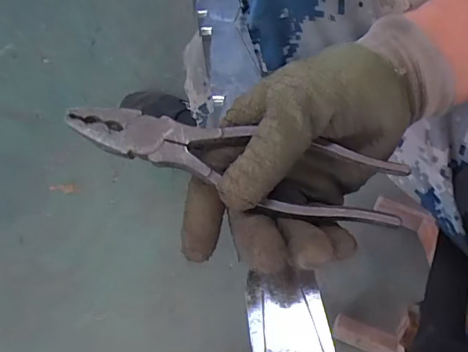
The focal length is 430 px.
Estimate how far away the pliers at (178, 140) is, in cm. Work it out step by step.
Opposite edges: (66, 112), (408, 174)
True span across the view: about 19.6 cm
Span in the image = sqrt((408 - 66)^2 + (174 - 112)^2) = 348 px
Depth = focal length * true span / span in the image = 430 * 19.6 / 348 = 24.2 cm
